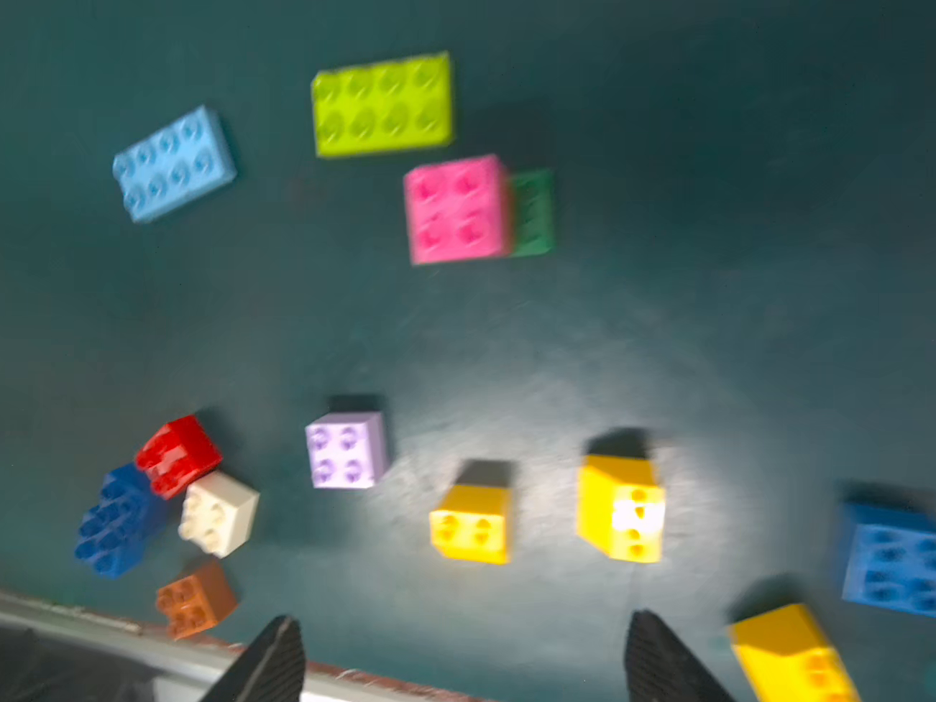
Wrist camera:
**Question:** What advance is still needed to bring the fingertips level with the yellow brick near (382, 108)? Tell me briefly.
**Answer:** Roughly 18.2 cm ahead of the tips.

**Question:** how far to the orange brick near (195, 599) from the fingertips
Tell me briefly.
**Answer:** roughly 26.3 cm

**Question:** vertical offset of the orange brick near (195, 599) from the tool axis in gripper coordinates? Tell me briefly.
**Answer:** You'd move 15.7 cm down.

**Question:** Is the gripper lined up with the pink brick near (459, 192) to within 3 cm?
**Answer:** no

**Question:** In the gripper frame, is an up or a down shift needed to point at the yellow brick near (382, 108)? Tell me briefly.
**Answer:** The gripper should go up.

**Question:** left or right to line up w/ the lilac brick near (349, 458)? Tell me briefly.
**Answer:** Left for the lilac brick near (349, 458).

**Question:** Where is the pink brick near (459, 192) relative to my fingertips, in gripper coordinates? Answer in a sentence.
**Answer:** The gripper should go 0.1 cm right, 6.4 cm up and 12.2 cm forward.

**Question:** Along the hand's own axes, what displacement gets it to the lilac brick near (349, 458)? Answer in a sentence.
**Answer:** Move the gripper 5.3 cm left, 5.7 cm down and 13.7 cm forward.

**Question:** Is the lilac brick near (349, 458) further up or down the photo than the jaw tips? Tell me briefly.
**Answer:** The lilac brick near (349, 458) is further up in the photo.

